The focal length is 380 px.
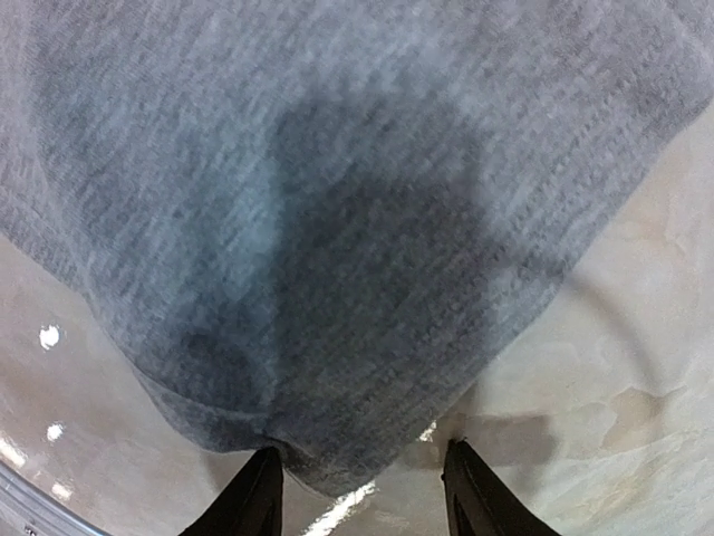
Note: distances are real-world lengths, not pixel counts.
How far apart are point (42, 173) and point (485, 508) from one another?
12.0cm

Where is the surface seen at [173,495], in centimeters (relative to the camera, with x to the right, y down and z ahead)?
(-6.8, 8.3, 11.0)

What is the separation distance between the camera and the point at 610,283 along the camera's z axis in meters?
0.07

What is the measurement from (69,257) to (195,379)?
0.04m

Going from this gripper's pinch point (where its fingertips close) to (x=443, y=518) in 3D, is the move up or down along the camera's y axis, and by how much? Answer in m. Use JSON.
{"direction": "down", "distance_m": 0.032}

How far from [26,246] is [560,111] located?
13.1 centimetres

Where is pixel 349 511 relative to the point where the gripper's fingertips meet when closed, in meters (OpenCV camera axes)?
(-0.004, 0.027, 0.013)

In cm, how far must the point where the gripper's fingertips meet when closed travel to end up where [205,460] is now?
4.9

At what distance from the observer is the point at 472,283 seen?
7.2 cm

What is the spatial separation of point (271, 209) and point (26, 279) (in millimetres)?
82

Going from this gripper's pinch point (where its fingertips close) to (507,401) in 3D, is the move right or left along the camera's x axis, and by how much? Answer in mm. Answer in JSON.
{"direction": "right", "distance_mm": 36}

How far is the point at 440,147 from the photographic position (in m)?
0.07

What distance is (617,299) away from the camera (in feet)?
0.25

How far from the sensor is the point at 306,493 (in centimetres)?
10.3

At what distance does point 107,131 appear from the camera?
61 mm

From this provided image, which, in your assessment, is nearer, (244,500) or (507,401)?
(244,500)

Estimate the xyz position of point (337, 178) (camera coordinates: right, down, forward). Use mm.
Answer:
(-4, -16, 67)

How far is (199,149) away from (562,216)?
0.235ft

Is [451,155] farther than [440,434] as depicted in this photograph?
No

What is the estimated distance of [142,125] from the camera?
6.2cm

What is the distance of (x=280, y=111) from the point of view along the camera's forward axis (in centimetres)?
6.3

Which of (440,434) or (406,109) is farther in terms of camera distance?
(440,434)

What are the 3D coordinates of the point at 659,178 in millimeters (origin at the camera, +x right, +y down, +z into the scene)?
(67, -20, 65)

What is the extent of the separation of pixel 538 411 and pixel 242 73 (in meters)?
0.10

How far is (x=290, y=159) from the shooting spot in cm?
6.6
